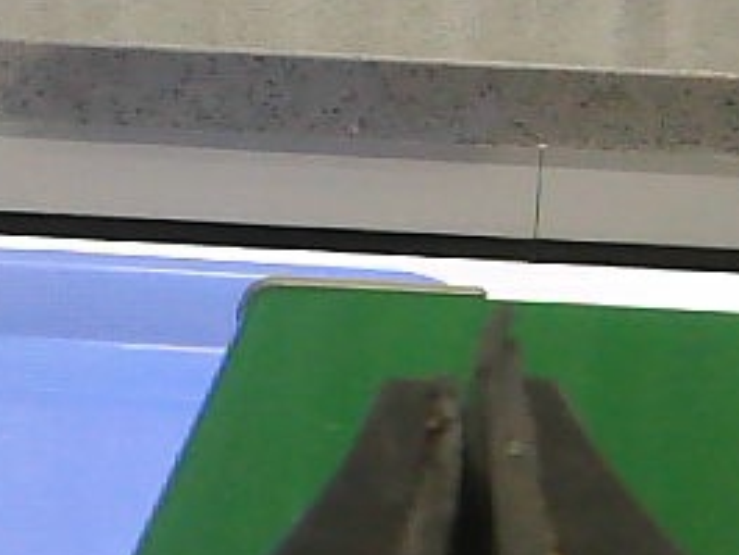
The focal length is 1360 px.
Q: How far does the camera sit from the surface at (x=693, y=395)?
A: As far as I can tell, the surface at (x=693, y=395) is 39.5 cm from the camera.
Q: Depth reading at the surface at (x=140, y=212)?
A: From where the picture was taken, the surface at (x=140, y=212) is about 65.5 cm away.
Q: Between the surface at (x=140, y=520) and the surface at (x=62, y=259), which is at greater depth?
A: Seen from the camera, of the surface at (x=140, y=520) and the surface at (x=62, y=259) the further one is the surface at (x=62, y=259).
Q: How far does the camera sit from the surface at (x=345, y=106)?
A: The surface at (x=345, y=106) appears at a camera distance of 61.1 cm.
